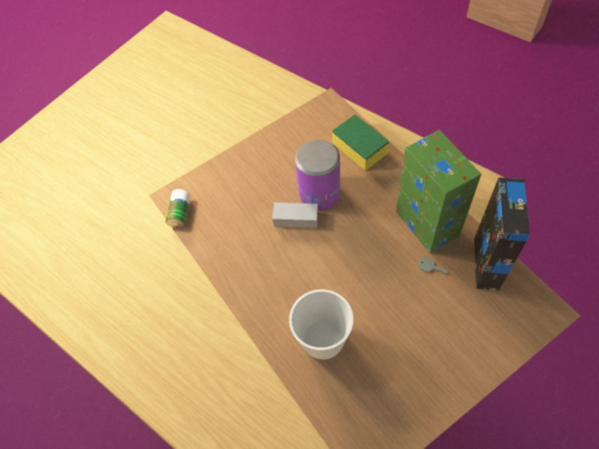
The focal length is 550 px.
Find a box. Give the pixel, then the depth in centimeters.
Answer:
(501,233), 74.2 centimeters

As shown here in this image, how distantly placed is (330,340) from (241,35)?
5.498 ft

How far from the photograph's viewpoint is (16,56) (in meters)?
2.247

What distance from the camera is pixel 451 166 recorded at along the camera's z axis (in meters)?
0.795

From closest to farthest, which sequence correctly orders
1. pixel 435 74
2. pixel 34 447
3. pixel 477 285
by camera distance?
pixel 477 285, pixel 34 447, pixel 435 74

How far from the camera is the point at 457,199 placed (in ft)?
2.660

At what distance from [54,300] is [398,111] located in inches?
54.18

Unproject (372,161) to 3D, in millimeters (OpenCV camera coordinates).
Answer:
(133, -115, 1012)

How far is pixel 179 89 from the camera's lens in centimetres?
116.6

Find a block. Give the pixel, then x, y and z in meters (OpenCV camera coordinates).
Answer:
(295,215), at (-0.007, -0.016, 0.951)

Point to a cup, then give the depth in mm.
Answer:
(321, 322), 869 mm

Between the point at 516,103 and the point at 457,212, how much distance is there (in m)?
1.262

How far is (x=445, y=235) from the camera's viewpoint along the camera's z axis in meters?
0.896

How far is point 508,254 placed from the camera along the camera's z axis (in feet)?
2.562

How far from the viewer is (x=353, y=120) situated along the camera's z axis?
3.399 feet

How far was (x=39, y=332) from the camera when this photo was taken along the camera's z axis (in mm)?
1610

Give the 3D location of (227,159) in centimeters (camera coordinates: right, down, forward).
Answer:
(-13.6, -12.3, 105.7)

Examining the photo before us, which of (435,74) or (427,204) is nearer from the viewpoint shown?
(427,204)

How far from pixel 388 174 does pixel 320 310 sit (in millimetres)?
306
